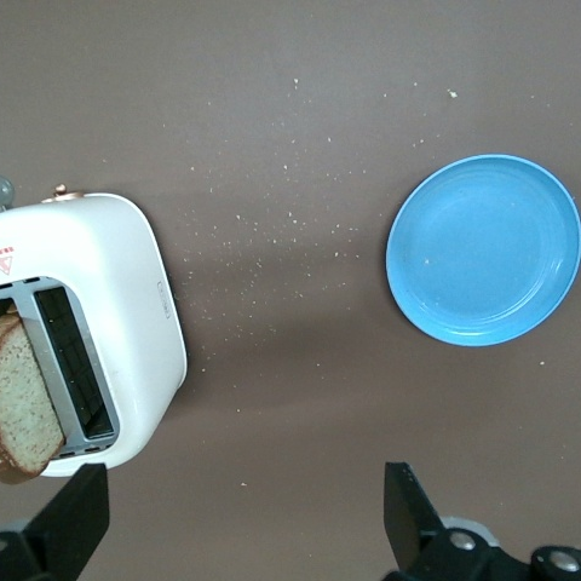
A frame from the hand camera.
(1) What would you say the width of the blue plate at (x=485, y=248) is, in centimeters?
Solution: About 19.7 centimeters.
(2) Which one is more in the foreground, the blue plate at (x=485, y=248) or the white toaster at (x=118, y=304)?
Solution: The white toaster.
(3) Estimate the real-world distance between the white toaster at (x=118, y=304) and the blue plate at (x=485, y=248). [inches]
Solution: About 14.6 inches.
